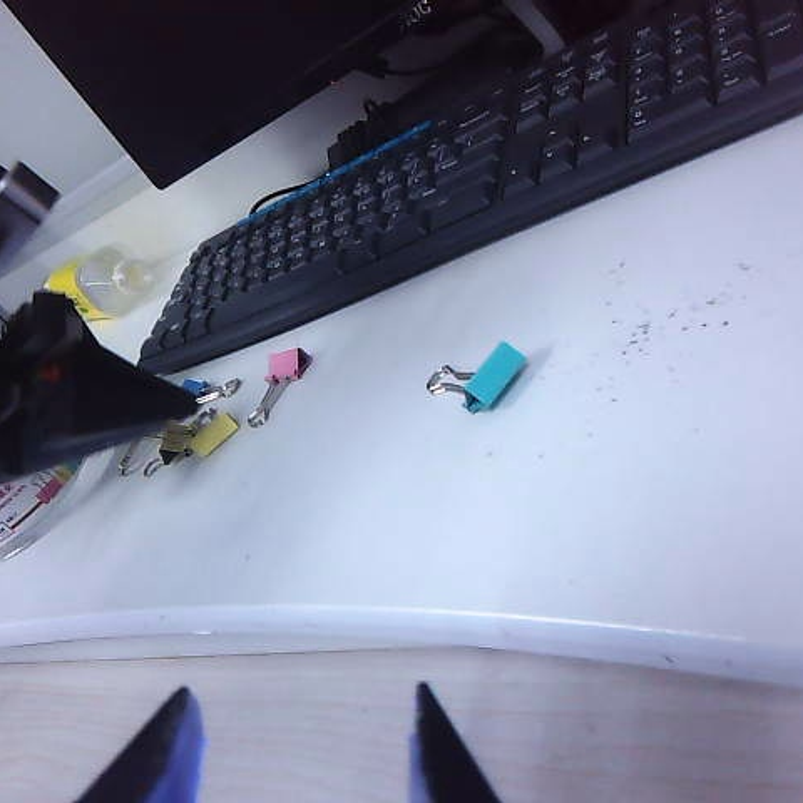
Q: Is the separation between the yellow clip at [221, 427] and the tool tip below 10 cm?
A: No.
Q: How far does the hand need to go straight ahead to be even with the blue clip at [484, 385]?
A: Counting only the direction the gripper points, the blue clip at [484, 385] is ahead of the jaw tips by 18.3 cm.
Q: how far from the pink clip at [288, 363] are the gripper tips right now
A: Straight-line range from the fingertips to the pink clip at [288, 363]: 32.1 cm.
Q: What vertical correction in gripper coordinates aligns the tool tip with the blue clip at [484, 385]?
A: The gripper's vertical error to the blue clip at [484, 385], expressed in its own frame, is 6.2 cm down.
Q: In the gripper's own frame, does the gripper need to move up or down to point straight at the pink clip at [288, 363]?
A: For pointing at the pink clip at [288, 363], the required vertical shift in the tool frame is down.
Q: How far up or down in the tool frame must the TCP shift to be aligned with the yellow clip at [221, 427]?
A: The up/down offset of the yellow clip at [221, 427] from the tool axis, in gripper coordinates, is 14.5 cm down.
